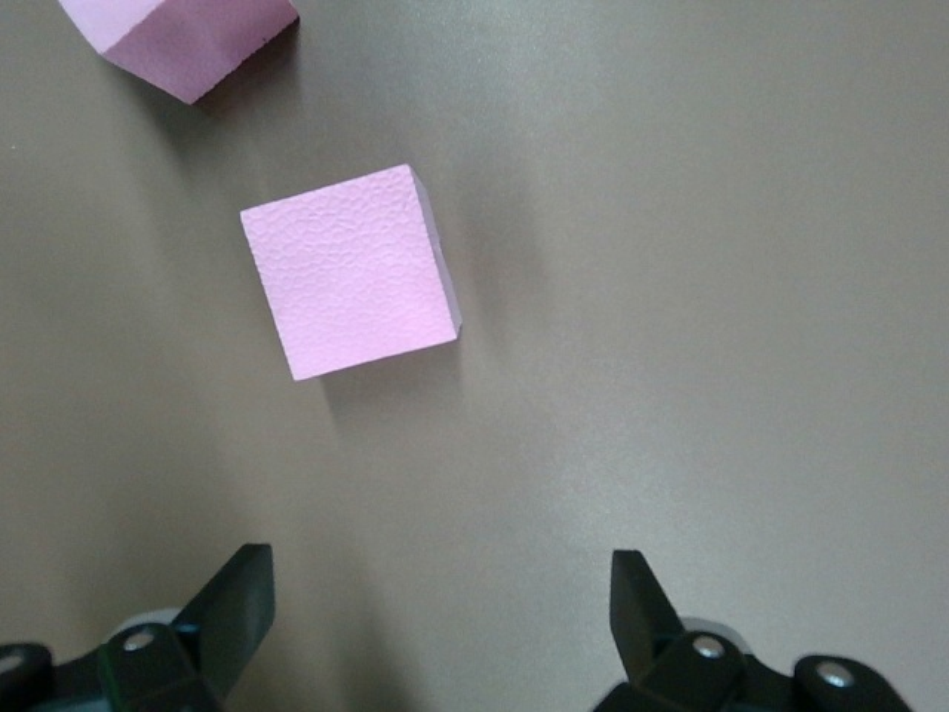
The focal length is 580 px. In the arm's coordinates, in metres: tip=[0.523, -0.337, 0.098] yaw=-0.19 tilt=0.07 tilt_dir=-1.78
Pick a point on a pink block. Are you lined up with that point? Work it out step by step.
Pink block: pixel (347, 252)
Where the gripper would land: (457, 460)
Gap right in the image ≈ -0.031 m
Gap up in the image ≈ 0.094 m
Image right, in the arm's axes = (cos(yaw), sin(yaw)) = (cos(-0.19), sin(-0.19)) = (0.982, -0.189)
Image up, in the arm's axes = (-sin(yaw), cos(yaw)) = (0.189, 0.982)
Move = gap right × image right + gap up × image up = -0.031 × (0.982, -0.189) + 0.094 × (0.189, 0.982) = (-0.013, 0.098) m
Target = tip + move = (0.523, -0.337) + (-0.013, 0.098) = (0.510, -0.239) m
Length of the move = √((-0.013)² + 0.098²) = 0.099 m
Lined up (within 0.02 m)? 0.099 ≥ 0.02, so no
